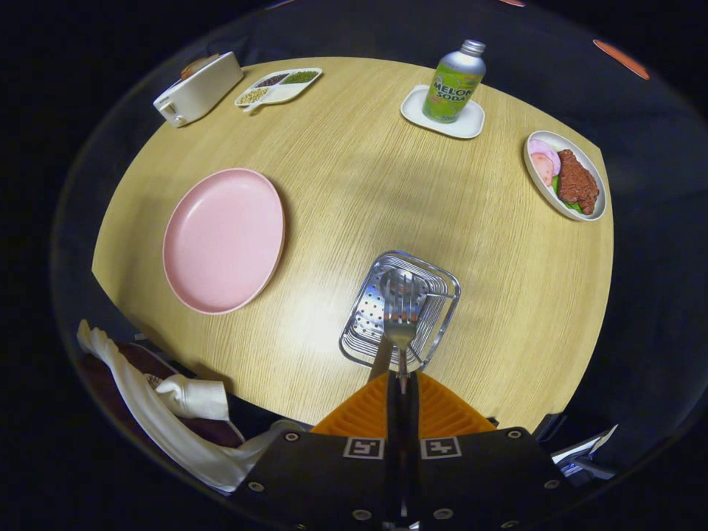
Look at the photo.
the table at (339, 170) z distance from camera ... 0.30 m
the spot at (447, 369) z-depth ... 0.26 m
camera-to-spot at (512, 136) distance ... 0.29 m
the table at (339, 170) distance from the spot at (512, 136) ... 0.30 m
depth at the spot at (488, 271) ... 0.27 m
